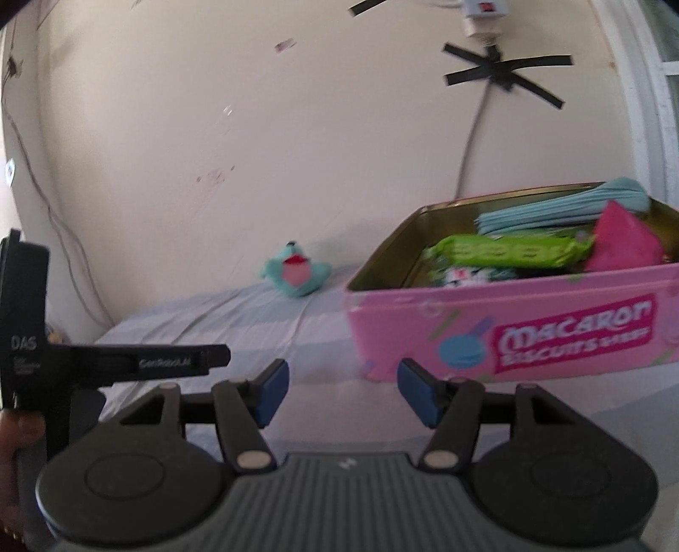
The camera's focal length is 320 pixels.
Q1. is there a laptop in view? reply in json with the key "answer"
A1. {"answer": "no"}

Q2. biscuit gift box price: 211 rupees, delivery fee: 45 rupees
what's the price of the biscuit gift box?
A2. 211 rupees

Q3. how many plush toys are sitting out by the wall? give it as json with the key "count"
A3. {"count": 1}

Q4. Who's closer to the camera, point (504, 484) or the light blue pouch at pixel (565, 210)?
A4. Point (504, 484).

Q5. I'd like the distance from the camera to the tin at pixel (424, 333).
A5. 19 cm.

Q6. i need the depth for the green packet at pixel (505, 251)
A6. 21 cm.

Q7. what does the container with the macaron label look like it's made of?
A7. it looks like it's made of metal.

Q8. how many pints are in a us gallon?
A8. 8 pints

